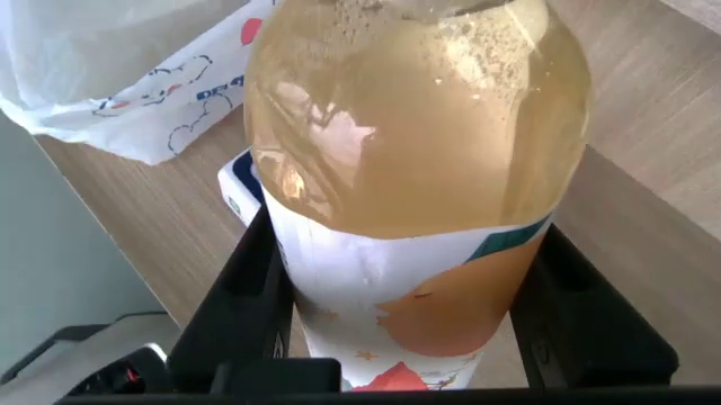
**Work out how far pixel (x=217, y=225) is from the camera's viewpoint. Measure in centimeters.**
Approximately 37.2 cm.

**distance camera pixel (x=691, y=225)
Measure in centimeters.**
Depth: 42.7 cm.

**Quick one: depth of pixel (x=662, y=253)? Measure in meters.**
About 0.416 m from the camera.

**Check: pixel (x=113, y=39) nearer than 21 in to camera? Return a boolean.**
true

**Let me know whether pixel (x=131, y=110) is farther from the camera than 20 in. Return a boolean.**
false

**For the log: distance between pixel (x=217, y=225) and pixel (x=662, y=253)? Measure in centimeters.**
Roughly 49.0 cm.

